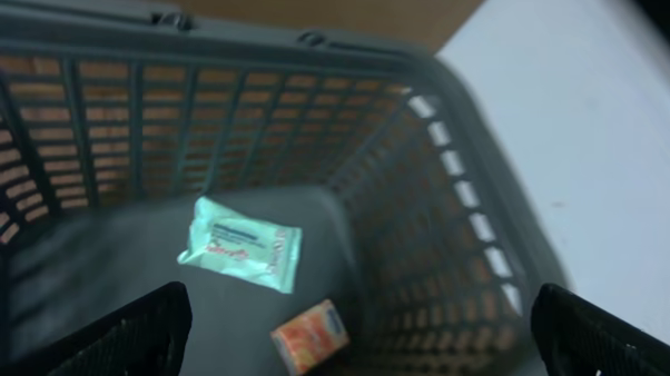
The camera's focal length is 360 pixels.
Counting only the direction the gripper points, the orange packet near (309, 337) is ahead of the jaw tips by 21 cm.
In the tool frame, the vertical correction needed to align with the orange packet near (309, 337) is 26 cm down.
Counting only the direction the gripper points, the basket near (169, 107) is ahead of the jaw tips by 21 cm.
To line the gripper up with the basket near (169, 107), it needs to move 15 cm left.
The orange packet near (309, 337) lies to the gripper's left.
